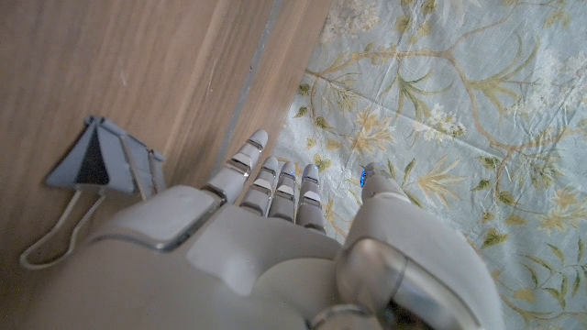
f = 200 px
Between the spot at pixel 448,109 and the floral cloth near 459,102, how far is it, in mm? No need to be exact. Tell me briefly.
21 mm
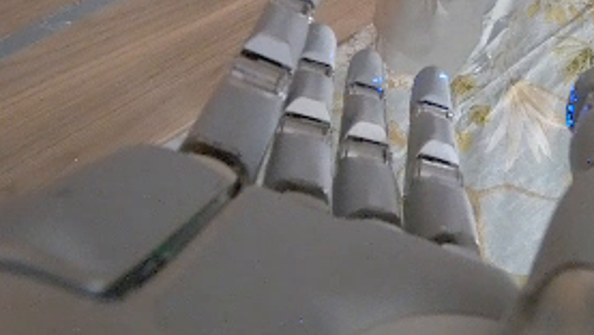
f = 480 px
Between the spot at pixel 153,22 and the spot at pixel 9,144, how far is it, in mm? No need to be exact. Tell me briefly.
168 mm
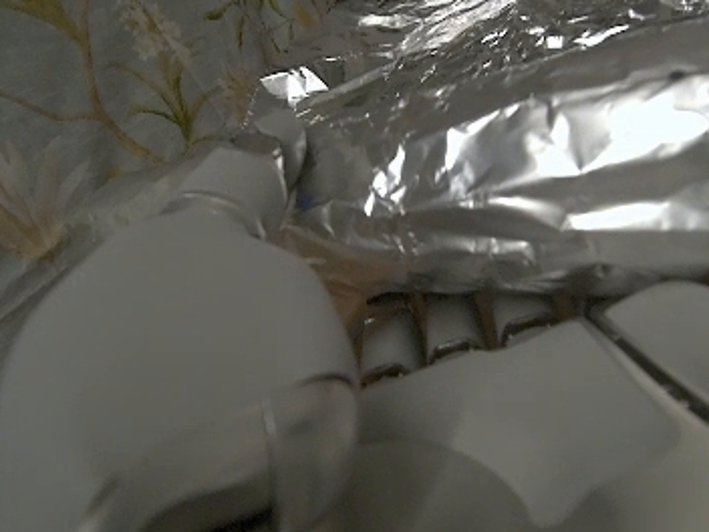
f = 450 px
Between the spot at pixel 182,25 and the spot at pixel 41,21, how far is it, in mm? No need to be exact. Tell me briefly.
161 mm
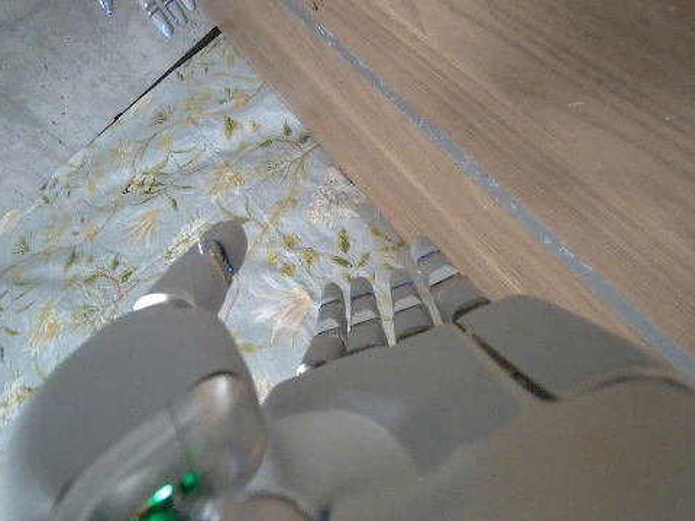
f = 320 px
Between the spot at pixel 31,243 and the floral backdrop near 138,248, how far is it, in mm? No need to be exact. Tell me briefly.
337 mm
